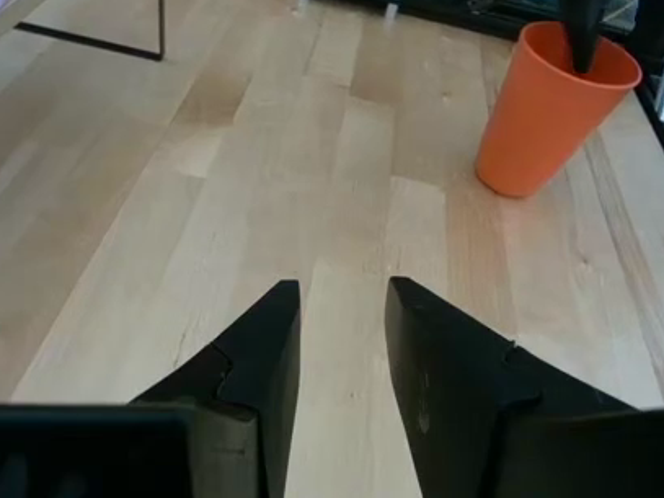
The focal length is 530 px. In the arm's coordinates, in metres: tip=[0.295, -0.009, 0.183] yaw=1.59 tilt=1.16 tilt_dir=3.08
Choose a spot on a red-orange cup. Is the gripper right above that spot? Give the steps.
Red-orange cup: at (555, 103)
Where the gripper would land: below the image
Gap right in the image: about 0.190 m
Gap up in the image: about 0.252 m
Image right, in the arm's axes = (cos(yaw), sin(yaw)) = (cos(1.59), sin(1.59)) = (-0.019, 1.000)
Image up, in the arm's axes = (-sin(yaw), cos(yaw)) = (-1.000, -0.019)
Move = gap right * image right + gap up * image up = 0.190 * (-0.019, 1.000) + 0.252 * (-1.000, -0.019) = (-0.256, 0.185) m
New position = tip + move = (0.295, -0.009) + (-0.256, 0.185) = (0.039, 0.176) m
Length of the move = sqrt((-0.256)^2 + 0.185^2) = 0.316 m
Lined up (within 0.02 m)? 0.316 >= 0.02, so no
